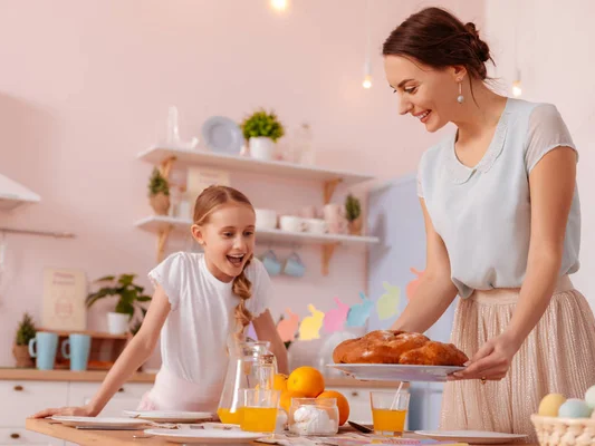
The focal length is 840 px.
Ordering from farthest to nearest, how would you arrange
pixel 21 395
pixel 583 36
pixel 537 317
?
pixel 583 36
pixel 21 395
pixel 537 317

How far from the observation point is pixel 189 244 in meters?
3.71

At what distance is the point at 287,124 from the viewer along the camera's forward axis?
404 centimetres

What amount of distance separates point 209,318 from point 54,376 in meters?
1.13

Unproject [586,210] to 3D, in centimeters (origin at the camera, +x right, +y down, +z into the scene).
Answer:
(119, -5, 348)

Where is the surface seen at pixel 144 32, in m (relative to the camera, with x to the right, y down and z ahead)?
(-0.69, -0.85, 3.79)

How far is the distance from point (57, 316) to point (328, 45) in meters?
1.87

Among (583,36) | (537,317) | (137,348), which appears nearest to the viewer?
(537,317)

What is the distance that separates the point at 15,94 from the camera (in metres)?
3.51

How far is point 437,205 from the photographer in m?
1.65

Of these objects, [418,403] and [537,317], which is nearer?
[537,317]

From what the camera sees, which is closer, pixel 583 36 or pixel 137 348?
pixel 137 348

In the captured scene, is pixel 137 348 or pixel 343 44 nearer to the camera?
pixel 137 348

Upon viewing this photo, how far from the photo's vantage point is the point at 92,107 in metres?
3.65

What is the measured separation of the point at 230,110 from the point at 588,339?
2.66 m

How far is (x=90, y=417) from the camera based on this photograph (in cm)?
146

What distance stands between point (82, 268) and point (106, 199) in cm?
32

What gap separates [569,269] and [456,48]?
0.46 m

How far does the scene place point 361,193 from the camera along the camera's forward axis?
420 cm

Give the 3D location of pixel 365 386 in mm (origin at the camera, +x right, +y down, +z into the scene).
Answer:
(284, 683, 3521)

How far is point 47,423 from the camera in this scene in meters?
1.44

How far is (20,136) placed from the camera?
3.50m

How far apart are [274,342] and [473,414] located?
0.74 meters
